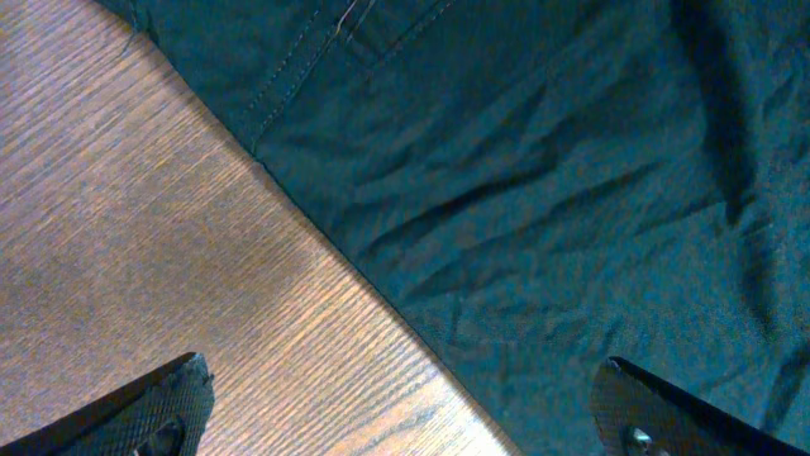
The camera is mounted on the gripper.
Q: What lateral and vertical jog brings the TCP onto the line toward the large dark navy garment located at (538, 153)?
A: right 6.8 centimeters and up 1.9 centimeters
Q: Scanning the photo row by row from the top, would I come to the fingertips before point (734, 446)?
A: yes
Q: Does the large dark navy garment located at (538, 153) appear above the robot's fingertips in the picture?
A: yes
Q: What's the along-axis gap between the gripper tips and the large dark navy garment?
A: 13.1 centimeters
